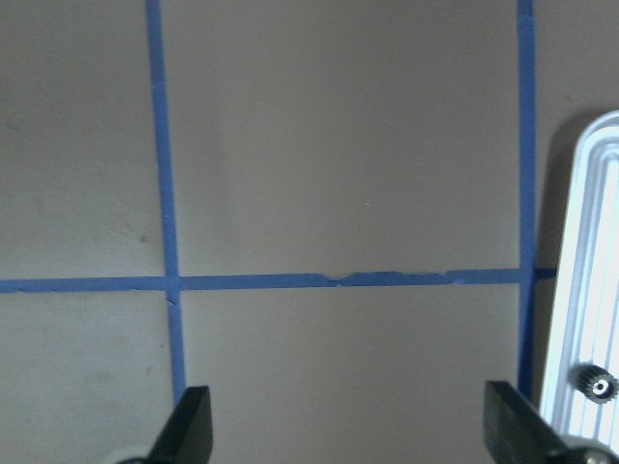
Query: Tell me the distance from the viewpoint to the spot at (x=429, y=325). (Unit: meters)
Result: Approximately 0.306 meters
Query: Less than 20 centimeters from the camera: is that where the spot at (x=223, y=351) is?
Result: No
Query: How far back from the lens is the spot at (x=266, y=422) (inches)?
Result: Approximately 12.8 inches
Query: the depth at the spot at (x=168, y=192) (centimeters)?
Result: Approximately 31.1 centimeters
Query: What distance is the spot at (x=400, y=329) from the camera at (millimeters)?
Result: Approximately 308 millimeters
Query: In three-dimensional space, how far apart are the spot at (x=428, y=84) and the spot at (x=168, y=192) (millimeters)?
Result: Approximately 188 millimeters
